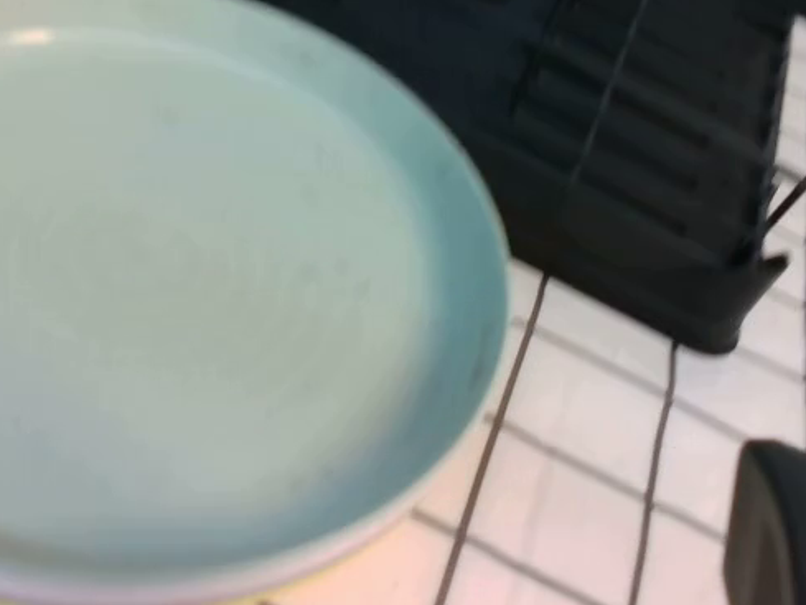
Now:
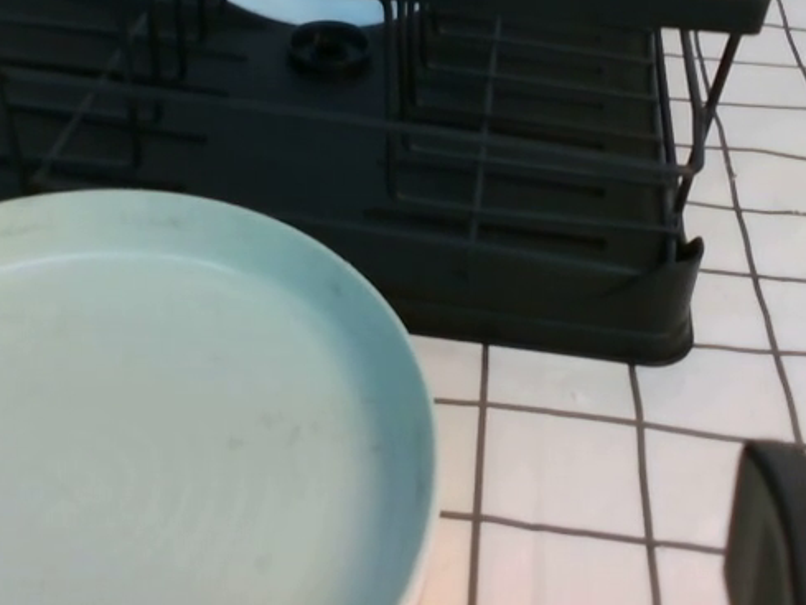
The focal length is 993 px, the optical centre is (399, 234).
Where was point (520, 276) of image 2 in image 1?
[602, 226]
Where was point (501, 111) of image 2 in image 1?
[620, 76]
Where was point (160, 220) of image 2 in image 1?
[298, 47]
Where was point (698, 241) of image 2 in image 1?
[783, 257]
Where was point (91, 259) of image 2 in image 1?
[221, 60]
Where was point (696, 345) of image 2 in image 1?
[738, 349]
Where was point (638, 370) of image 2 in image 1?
[680, 350]
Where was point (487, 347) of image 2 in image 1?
[547, 277]
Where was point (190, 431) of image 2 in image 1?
[272, 245]
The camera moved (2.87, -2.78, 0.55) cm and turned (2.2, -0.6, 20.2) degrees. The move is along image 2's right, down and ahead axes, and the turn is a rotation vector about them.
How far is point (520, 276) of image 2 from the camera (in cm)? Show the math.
In image 1: (602, 226)
Lens distortion: small
Without the rotation = (602, 226) rotated by (-2.2, 0.6, -20.2) degrees = (604, 192)
Disparity in x = 604 - 520 = 84 px
Pixels from centre = 604 - 399 = 205 px
Depth = (focal length * move right - pixels from centre * move ahead) / disparity = (993 * 2.87 - 205 * 0.55) / 84 = (2849.91 - 112.75) / 84 = 2737.16 / 84 = 32.6 cm
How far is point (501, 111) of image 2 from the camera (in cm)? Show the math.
In image 1: (620, 76)
Lens distortion: small
Without the rotation = (620, 76) rotated by (-2.2, 0.6, -20.2) degrees = (568, 46)
Disparity in x = 568 - 501 = 67 px
Pixels from centre = 568 - 399 = 169 px
Depth = (focal length * move right - pixels from centre * move ahead) / disparity = (993 * 2.87 - 169 * 0.55) / 67 = (2849.91 - 92.95) / 67 = 2756.96 / 67 = 41.1 cm
